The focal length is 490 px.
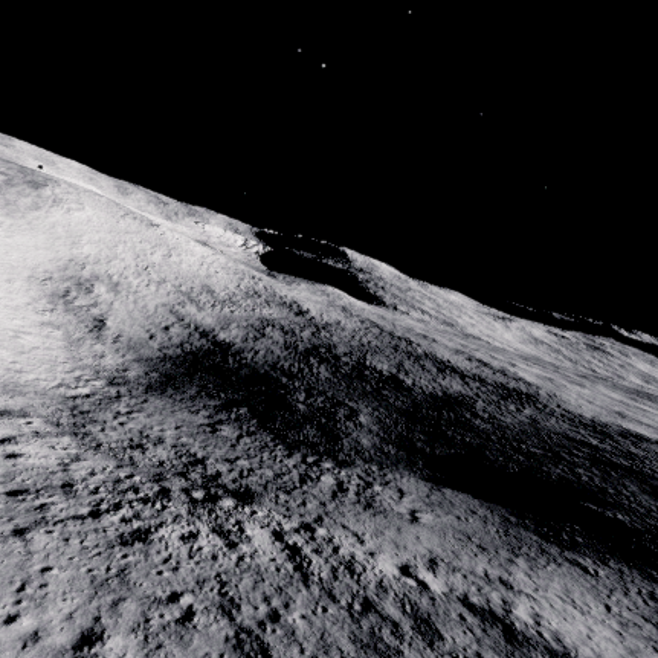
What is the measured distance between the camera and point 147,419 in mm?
37472

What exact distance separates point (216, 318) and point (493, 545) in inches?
2264

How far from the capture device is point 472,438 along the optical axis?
46877 millimetres

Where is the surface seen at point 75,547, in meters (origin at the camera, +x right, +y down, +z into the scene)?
(-7.06, 6.06, 14.82)

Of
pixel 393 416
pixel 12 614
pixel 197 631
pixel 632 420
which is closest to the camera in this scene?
pixel 12 614

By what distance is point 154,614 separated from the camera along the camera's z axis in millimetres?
12375

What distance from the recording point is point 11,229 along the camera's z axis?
222ft

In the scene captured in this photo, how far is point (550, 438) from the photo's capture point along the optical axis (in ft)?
167

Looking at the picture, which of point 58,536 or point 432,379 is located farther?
point 432,379

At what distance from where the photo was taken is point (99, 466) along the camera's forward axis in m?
24.0

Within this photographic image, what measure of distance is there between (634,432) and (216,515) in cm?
6323

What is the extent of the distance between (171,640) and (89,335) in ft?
168

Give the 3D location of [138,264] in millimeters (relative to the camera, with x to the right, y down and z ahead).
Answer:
(-30670, -10672, 80670)

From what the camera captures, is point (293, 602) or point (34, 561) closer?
point (34, 561)

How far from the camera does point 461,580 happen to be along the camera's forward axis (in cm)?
1935

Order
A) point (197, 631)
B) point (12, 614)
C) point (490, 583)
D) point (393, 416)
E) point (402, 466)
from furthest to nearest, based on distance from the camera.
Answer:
point (393, 416)
point (402, 466)
point (490, 583)
point (197, 631)
point (12, 614)

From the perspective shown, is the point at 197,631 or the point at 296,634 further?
the point at 296,634

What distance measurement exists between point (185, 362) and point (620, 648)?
49.6 m

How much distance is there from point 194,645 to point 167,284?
72995 millimetres

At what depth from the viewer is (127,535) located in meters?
16.7

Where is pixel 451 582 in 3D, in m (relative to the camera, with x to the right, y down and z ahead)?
(4.66, 9.44, 18.99)

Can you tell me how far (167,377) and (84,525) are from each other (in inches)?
1451

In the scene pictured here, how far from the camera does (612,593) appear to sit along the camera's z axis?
20868 mm
